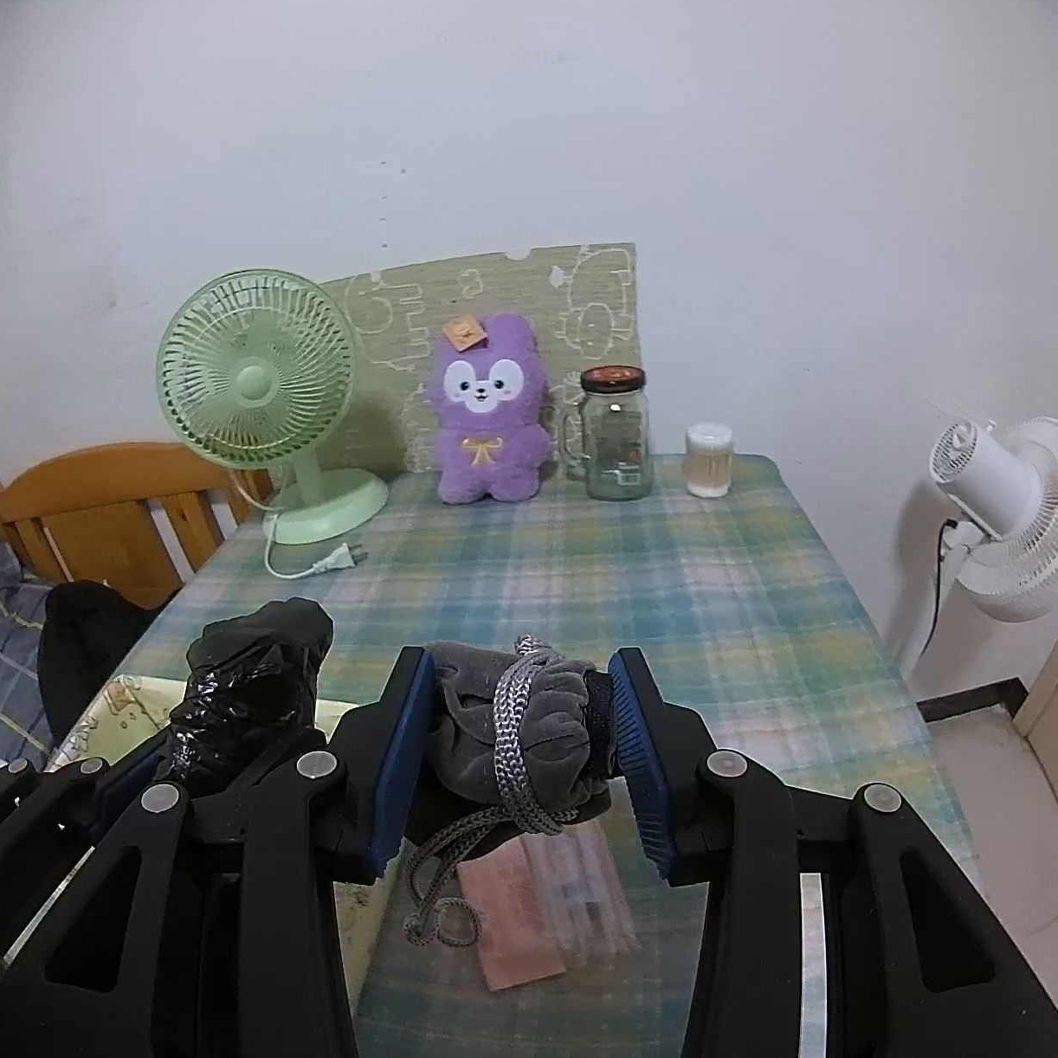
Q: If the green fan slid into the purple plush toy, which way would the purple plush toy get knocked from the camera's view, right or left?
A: right
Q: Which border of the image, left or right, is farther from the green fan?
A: right
